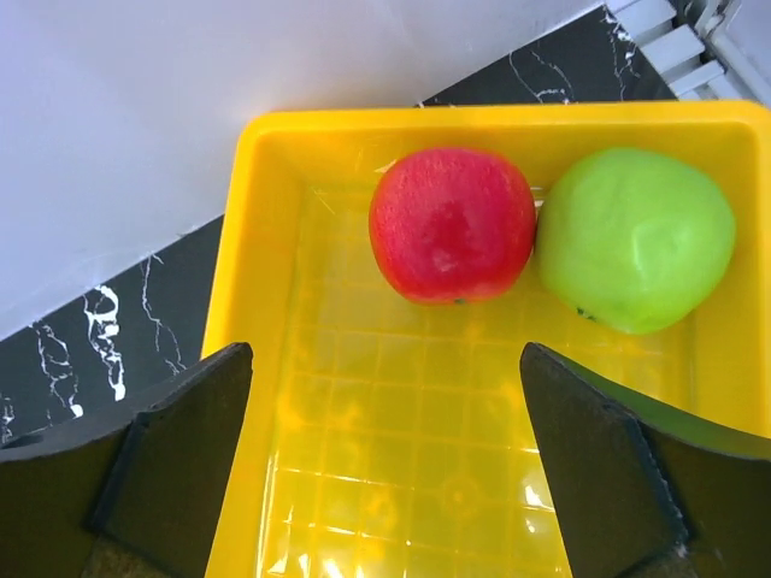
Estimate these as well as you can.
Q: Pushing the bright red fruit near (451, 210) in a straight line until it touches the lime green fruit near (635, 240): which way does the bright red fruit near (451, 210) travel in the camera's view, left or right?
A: right
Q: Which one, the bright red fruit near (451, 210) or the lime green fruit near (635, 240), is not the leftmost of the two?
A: the lime green fruit
